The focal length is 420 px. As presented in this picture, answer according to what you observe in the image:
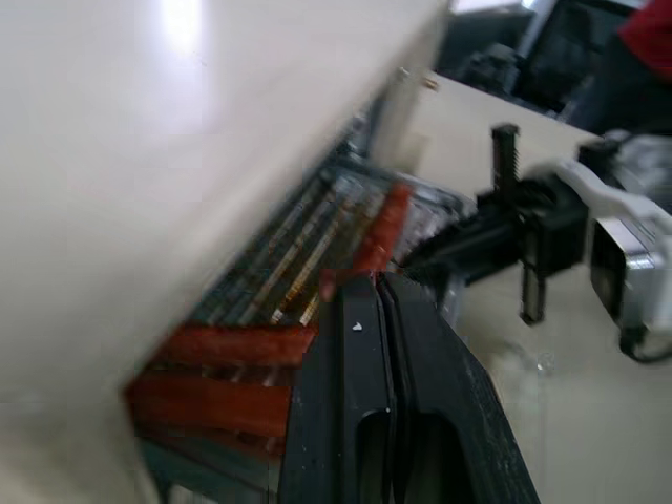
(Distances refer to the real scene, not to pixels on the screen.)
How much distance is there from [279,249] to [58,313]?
0.175m

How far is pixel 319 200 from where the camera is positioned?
290 mm

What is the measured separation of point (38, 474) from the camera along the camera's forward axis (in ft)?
0.268

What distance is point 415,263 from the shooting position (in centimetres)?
22.7

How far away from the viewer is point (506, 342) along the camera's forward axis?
0.292m

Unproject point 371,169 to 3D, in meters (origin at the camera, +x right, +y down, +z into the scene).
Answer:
(0.025, -0.061, 0.299)

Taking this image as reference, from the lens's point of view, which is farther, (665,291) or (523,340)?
(523,340)

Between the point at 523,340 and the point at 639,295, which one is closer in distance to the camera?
the point at 639,295

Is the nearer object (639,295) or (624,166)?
(639,295)

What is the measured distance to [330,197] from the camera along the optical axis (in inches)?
11.56

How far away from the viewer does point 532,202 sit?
0.726 ft

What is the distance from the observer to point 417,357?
2.55 inches

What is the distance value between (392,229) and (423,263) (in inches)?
0.99

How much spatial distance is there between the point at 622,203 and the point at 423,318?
6.95 inches

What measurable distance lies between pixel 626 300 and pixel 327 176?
20.0 centimetres

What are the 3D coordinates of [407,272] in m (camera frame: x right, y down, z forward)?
(0.039, 0.010, 0.224)

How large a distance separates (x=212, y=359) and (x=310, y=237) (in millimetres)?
113

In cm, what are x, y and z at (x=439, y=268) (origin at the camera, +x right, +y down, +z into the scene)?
(5.6, 0.8, 22.4)

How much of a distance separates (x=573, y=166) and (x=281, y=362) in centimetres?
18.9

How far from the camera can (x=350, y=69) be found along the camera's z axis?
0.482 feet

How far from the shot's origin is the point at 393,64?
17.0 centimetres

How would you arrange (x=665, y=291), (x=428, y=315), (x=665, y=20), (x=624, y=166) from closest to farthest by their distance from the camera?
(x=428, y=315) → (x=665, y=291) → (x=624, y=166) → (x=665, y=20)

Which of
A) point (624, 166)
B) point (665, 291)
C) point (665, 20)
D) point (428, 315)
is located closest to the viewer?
point (428, 315)
